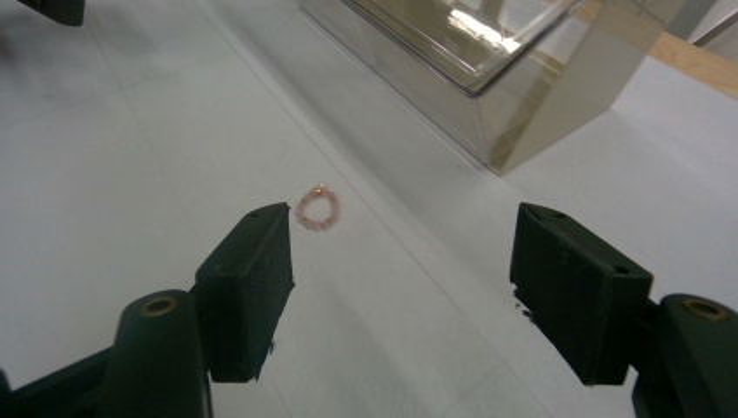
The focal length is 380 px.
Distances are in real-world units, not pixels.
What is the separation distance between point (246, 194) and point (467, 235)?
0.438 ft

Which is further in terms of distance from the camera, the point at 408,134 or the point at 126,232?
the point at 408,134

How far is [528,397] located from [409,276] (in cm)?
7.7

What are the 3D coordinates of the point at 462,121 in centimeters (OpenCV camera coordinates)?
(5.8, -5.4, 23.3)

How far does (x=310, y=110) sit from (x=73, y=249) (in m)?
0.166

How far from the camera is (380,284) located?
7.78 inches

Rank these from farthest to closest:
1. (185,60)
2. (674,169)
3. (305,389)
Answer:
(185,60), (674,169), (305,389)

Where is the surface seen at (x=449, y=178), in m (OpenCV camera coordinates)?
(0.052, -0.019, 0.241)

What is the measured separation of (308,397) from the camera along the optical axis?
166mm

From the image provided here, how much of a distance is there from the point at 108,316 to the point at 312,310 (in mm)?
99

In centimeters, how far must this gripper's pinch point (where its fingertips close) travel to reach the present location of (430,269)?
9.8

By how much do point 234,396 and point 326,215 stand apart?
0.103 m

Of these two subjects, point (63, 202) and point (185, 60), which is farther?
point (185, 60)

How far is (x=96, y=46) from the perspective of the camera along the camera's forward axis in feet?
1.033

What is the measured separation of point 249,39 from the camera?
0.329m

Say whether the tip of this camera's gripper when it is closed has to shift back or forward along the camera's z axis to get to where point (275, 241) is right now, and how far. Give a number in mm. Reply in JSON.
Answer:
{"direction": "back", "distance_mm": 26}

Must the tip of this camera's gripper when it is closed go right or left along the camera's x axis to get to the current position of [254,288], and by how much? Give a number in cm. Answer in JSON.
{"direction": "left", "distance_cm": 3.1}

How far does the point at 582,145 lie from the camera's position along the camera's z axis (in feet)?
0.858

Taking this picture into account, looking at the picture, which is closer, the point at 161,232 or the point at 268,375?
the point at 268,375

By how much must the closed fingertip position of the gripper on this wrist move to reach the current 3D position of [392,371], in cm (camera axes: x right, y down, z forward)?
(0.2, 6.9, 6.1)

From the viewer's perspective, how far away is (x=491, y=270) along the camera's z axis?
20.4 cm

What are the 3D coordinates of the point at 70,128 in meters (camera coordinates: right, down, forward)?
(-0.205, -0.055, 0.258)

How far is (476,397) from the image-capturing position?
16.9cm

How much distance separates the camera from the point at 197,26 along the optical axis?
337mm

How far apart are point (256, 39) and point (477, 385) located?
31.4cm

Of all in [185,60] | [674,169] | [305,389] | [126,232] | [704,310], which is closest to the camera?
[704,310]

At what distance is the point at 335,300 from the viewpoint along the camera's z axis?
0.630 feet
